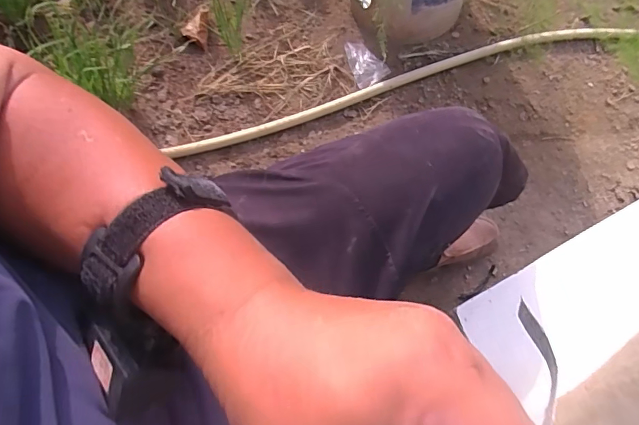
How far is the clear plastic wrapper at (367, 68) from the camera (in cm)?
97.7
